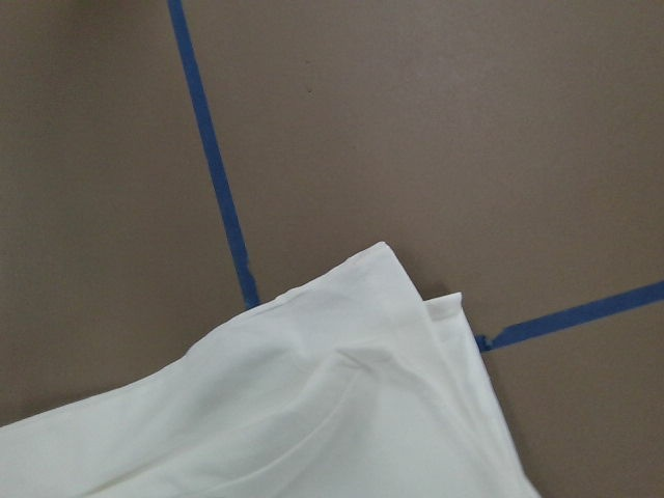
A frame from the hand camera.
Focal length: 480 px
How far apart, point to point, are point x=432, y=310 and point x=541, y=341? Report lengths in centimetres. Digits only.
6.2

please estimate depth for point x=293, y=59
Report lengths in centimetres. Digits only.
31.8

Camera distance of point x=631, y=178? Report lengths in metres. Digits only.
0.275

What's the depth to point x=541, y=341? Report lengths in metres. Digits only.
0.266

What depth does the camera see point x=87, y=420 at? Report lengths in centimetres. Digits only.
29.2

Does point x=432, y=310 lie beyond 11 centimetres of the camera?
Yes

